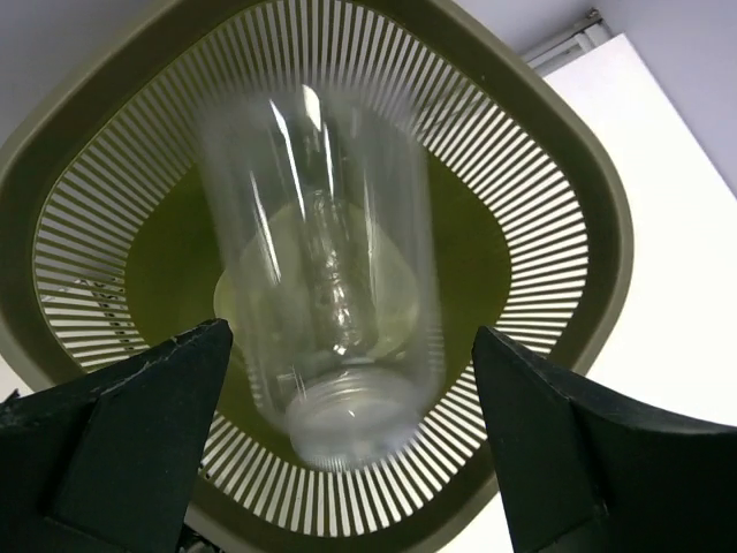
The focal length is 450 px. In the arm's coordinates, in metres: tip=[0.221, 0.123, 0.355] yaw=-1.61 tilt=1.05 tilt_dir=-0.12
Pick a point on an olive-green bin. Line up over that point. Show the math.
Olive-green bin: at (111, 271)
Spot straight below the gripper: (316, 347)
Offset right in the image ≈ -0.127 m
Offset up in the image ≈ 0.038 m
Image right, in the arm's axes = (cos(yaw), sin(yaw)) = (cos(-1.61), sin(-1.61)) = (-0.039, -0.999)
Image up, in the arm's axes = (-sin(yaw), cos(yaw)) = (0.999, -0.039)
Move = offset right × image right + offset up × image up = -0.127 × (-0.039, -0.999) + 0.038 × (0.999, -0.039) = (0.043, 0.125) m
Target = tip + move = (0.221, 0.123) + (0.043, 0.125) = (0.264, 0.248) m
Distance to move = √(0.043² + 0.125²) = 0.132 m
Lined up to begin with (within 0.02 m)? 0.132 ≥ 0.02, so no
